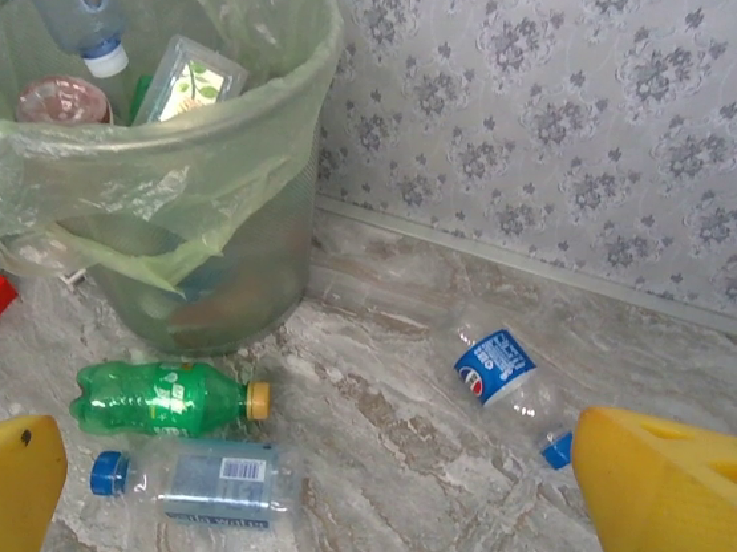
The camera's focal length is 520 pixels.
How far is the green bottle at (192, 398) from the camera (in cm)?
42.7
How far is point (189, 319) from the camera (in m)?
0.440
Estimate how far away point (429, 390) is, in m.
0.480
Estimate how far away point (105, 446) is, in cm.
44.7
